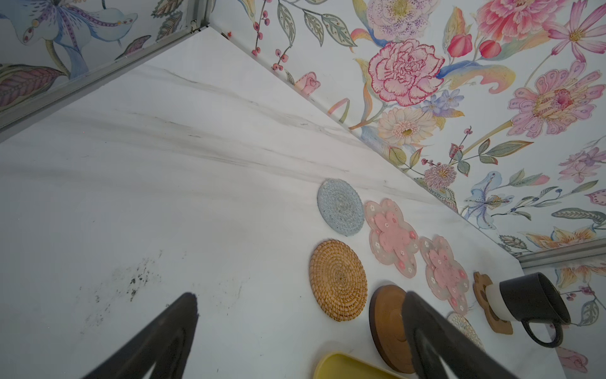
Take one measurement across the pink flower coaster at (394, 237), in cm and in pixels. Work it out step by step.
Physical size ≈ 14.3 cm
Opposite edges: (386, 199), (399, 271)
Size in the image = √((399 − 386)² + (271 − 199)²) = 73 px
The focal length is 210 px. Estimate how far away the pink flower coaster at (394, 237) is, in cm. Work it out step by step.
Depth = focal length × physical size / size in the image = 210 × 14.3 / 73 = 41.1 cm
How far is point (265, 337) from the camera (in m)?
0.242
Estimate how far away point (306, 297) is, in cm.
28.7
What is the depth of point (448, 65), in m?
0.444
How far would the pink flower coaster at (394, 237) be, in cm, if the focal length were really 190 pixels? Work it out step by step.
Depth = focal length × physical size / size in the image = 190 × 14.3 / 73 = 37.2 cm
